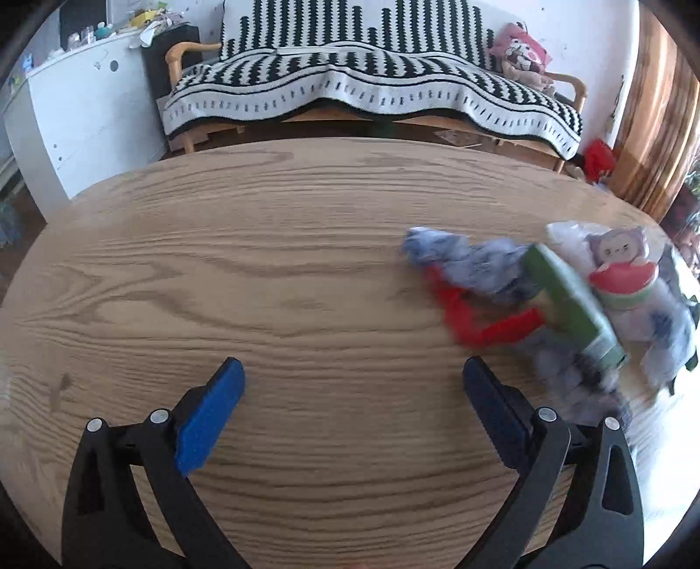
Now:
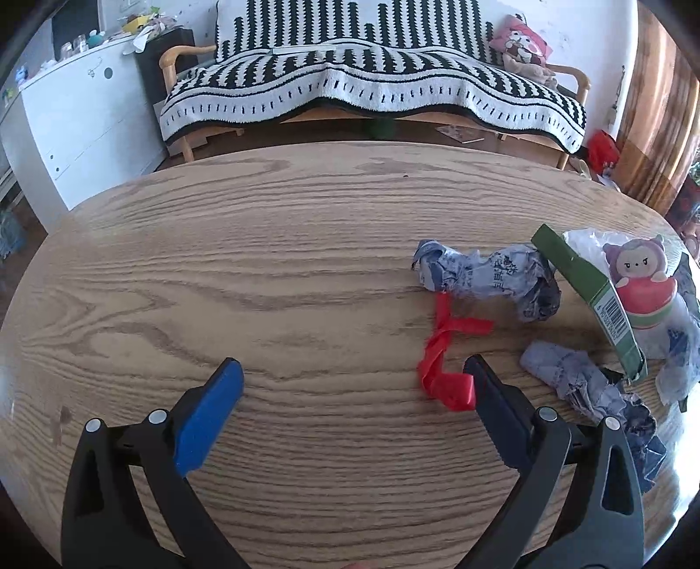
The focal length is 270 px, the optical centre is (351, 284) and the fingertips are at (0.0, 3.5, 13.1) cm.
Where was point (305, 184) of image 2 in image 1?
[308, 173]
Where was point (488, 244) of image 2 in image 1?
[478, 229]
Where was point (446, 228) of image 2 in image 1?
[438, 214]
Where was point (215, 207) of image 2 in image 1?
[222, 191]
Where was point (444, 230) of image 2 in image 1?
[436, 216]
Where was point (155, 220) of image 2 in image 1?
[163, 202]
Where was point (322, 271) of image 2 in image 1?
[324, 246]
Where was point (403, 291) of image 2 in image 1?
[398, 267]
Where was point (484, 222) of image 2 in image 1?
[475, 210]
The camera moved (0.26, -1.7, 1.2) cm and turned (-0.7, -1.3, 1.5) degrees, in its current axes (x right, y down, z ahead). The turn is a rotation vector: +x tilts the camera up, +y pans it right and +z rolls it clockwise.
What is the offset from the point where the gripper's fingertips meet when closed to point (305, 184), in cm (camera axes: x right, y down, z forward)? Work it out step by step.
Same point in image 1: (308, 173)
Lens distortion: too large to triangulate
Estimated depth ≈ 20.0 cm
Right of the camera ≈ -3.6 cm
Down from the camera ≈ -7.8 cm
Offset = (right, down, depth) - fingertips = (-3.6, -7.8, 20.0) - (0.0, 3.5, 13.1) = (-3.6, -11.3, 6.9) cm
If I closed now, would that point be between the fingertips? no
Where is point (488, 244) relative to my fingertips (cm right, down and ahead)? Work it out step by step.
Same point in image 1: (478, 229)
Lens distortion: significant, but it mostly cancels in the depth
With the camera's turn undone = (478, 229) rotated by (0.7, 1.3, -1.5) degrees = (484, 221)
Parallax in y = 221 - 244 = -23 px
Pixels from centre = 221 - 284 = -63 px
Depth = (focal length · move down - pixels from centre · move ahead) / parallax = (270 · (-1.7) - (-63) · 1.2) / (-23) = (-459 - (-75.6)) / (-23) = -383.4 / (-23) = 16.7 cm
Right of the camera ≈ 9.5 cm
Down from the camera ≈ -2.8 cm
Offset = (right, down, depth) - fingertips = (9.5, -2.8, 16.7) - (0.0, 3.5, 13.1) = (9.5, -6.3, 3.6) cm
If I closed now, would that point be between the fingertips? no
